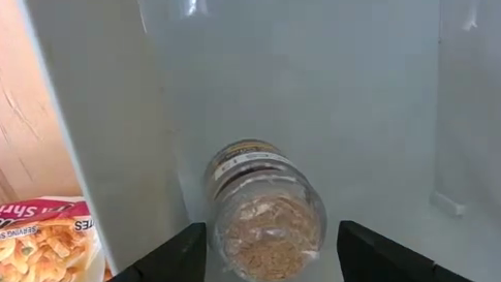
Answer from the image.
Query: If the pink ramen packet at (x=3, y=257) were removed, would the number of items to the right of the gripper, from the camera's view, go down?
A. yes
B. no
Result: B
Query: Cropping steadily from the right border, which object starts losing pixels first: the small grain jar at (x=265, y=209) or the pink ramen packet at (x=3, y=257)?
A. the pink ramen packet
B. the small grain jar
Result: B
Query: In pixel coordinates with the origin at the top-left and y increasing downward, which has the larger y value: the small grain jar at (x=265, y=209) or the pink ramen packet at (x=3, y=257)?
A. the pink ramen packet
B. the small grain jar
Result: A
